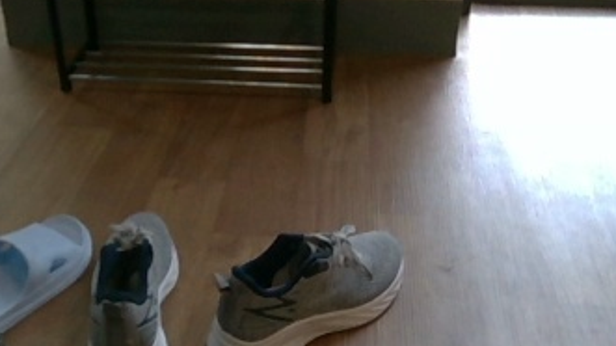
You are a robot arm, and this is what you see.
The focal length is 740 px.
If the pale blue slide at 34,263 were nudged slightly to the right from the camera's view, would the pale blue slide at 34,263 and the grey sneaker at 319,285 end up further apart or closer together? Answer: closer together
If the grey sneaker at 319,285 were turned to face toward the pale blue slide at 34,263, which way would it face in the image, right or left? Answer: left
